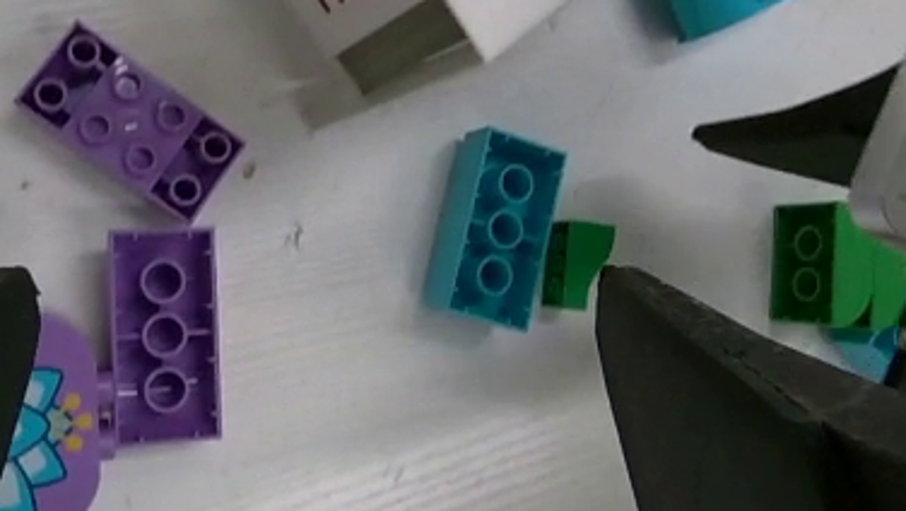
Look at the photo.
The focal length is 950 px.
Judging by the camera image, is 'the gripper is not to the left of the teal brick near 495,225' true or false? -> false
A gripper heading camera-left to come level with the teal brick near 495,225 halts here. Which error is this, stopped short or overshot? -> overshot
